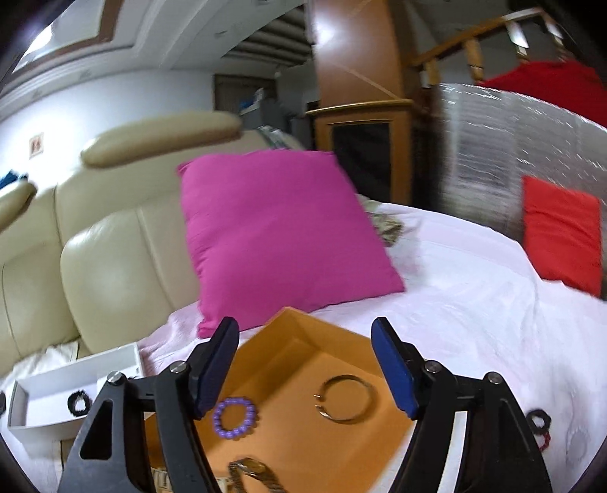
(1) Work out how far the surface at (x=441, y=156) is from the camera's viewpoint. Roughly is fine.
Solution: roughly 751 mm
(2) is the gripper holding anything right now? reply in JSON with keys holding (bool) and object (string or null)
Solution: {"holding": false, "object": null}
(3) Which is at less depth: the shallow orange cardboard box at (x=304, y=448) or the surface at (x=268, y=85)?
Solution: the shallow orange cardboard box at (x=304, y=448)
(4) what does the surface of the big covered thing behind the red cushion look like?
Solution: It's shiny and crinkled, like it's wrapped in clear plastic.
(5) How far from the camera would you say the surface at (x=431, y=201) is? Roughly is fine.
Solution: roughly 857 mm
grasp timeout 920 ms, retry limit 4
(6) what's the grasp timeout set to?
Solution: 920 ms
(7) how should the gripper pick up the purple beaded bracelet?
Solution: Pinch it gently by one side of the ring and lift slowly so the beads don't get strained.
